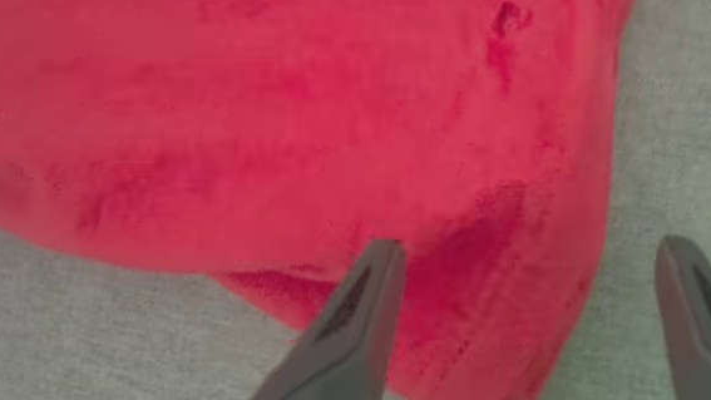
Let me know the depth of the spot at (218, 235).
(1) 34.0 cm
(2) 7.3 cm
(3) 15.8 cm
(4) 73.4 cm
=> 3
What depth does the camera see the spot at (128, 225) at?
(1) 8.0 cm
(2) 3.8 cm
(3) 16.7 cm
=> 3
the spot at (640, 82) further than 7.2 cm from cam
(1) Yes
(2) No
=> 1
